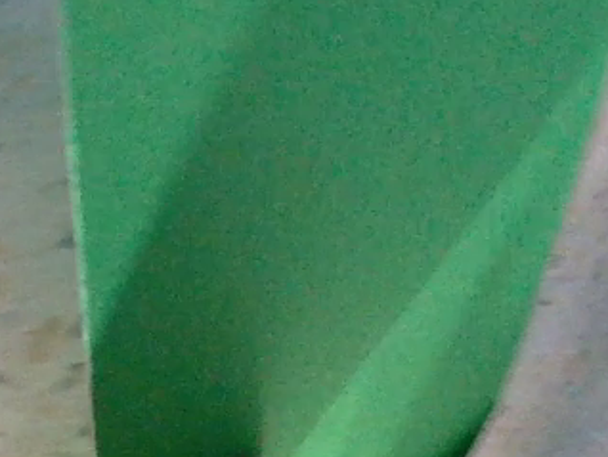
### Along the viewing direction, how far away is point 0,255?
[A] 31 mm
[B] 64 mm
B

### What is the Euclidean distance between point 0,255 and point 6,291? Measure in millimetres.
4 mm

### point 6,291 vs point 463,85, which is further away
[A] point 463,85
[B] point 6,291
A

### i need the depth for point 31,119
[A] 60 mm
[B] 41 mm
A

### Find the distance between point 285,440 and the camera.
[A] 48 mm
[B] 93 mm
B

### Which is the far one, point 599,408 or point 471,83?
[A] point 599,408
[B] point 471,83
A

